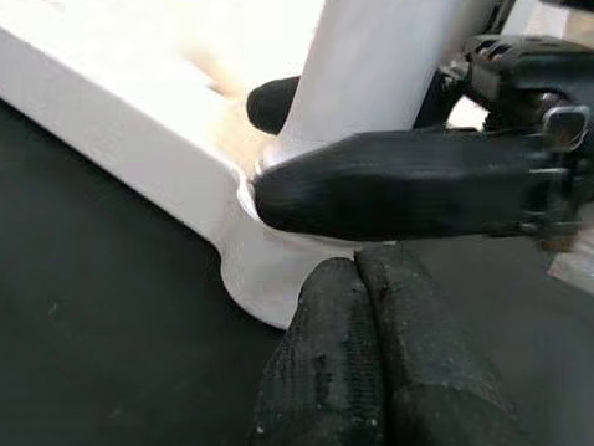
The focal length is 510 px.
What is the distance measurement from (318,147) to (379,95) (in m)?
0.021

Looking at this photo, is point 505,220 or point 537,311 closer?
point 505,220

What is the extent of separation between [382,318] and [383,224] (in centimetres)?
4.8

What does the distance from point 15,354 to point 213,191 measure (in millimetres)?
72

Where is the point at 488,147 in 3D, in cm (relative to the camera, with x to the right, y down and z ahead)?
(4.3, -1.7, 11.2)

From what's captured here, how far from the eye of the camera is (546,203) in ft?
0.379

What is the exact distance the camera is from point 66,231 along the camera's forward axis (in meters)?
0.177

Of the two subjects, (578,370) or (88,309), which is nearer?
(88,309)

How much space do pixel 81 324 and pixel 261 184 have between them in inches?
2.57

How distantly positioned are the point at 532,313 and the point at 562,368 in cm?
3.4

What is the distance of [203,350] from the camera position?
0.488 feet

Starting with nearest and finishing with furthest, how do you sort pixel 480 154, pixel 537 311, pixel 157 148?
pixel 480 154, pixel 157 148, pixel 537 311

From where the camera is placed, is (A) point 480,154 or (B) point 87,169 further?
(B) point 87,169

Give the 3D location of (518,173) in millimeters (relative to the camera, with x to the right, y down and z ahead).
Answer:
(50, -11, 111)

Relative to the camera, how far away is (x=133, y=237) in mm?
184

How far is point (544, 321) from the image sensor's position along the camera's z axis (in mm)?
222

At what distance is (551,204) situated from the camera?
11.6cm

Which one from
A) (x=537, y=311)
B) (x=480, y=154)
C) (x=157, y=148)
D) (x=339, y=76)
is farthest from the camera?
(x=537, y=311)

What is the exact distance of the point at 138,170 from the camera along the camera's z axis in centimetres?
18.8

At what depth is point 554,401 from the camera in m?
0.176

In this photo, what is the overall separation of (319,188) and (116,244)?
93mm

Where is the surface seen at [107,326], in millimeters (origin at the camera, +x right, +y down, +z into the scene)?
(-53, 29, 147)

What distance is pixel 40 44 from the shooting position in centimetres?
20.4
